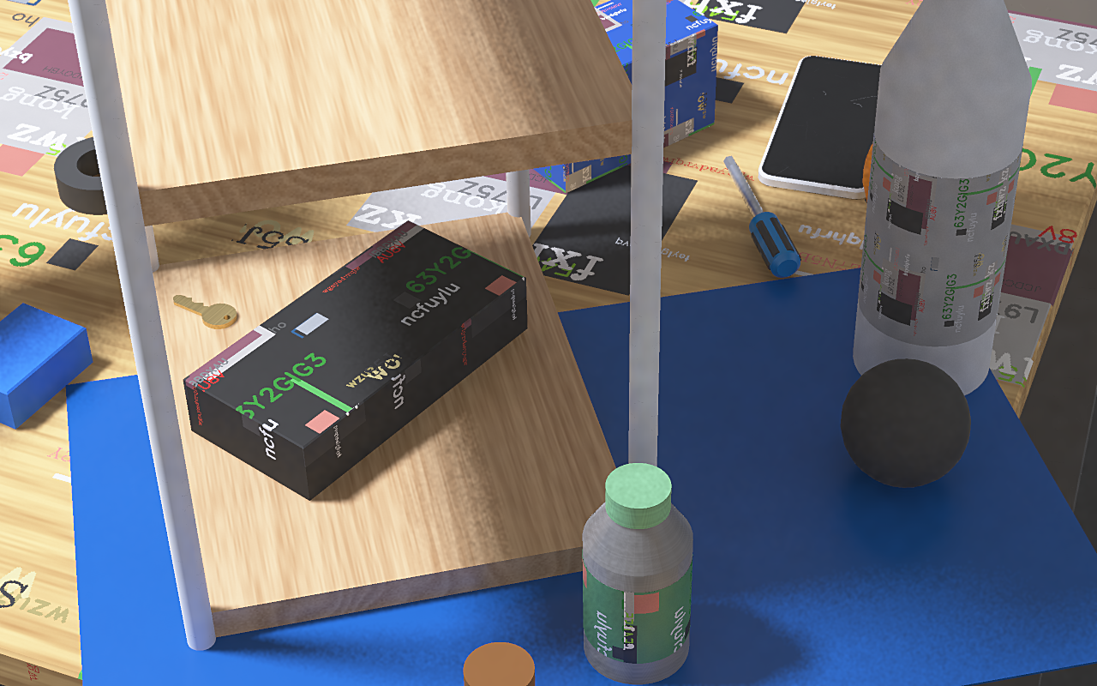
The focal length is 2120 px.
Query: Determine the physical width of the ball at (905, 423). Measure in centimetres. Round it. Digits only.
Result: 7
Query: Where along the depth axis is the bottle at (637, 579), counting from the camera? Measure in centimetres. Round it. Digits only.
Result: 97
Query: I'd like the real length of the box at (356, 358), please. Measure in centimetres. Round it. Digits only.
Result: 18
